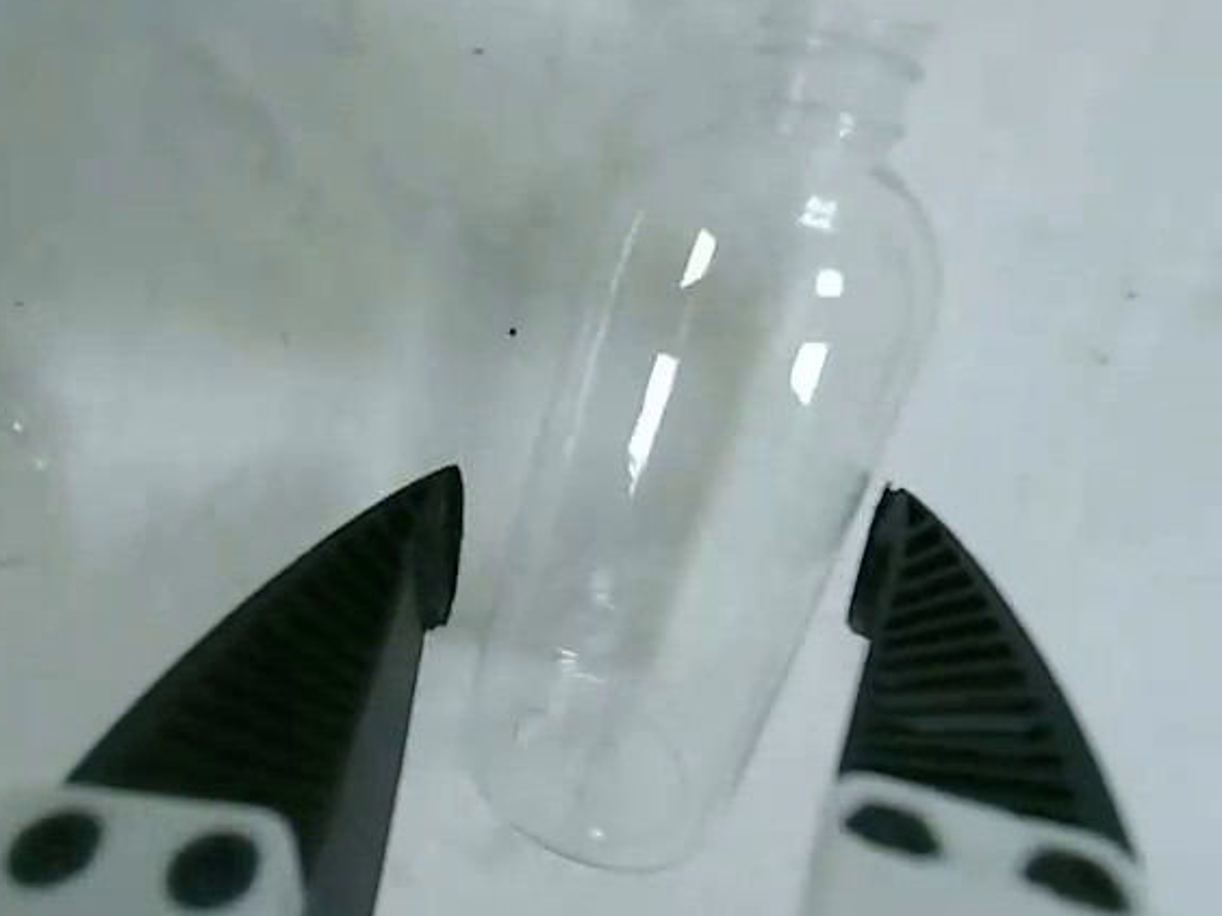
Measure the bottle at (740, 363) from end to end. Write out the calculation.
Actual span ≈ 15.8 cm
Edges: (578, 860), (857, 8)
Span in the image = √((857 - 578)² + (860 - 8)²) = 897 px
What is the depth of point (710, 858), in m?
0.194
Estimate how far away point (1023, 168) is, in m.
0.143
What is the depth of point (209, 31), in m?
0.129
